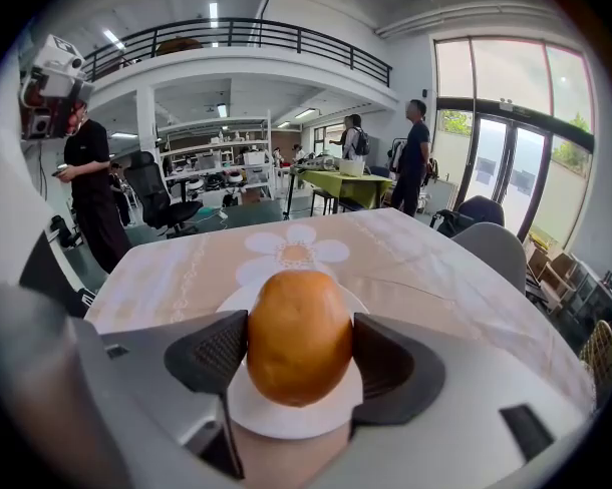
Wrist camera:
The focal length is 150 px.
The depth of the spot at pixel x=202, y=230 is 6.1 ft.
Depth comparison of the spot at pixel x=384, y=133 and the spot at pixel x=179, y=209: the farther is the spot at pixel x=384, y=133.
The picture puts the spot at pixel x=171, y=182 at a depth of 7.2 ft.
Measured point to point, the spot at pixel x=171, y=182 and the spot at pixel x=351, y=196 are 10.6 ft apart.
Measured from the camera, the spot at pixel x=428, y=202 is 9.1 ft away.
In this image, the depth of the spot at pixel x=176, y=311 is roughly 0.4 ft.
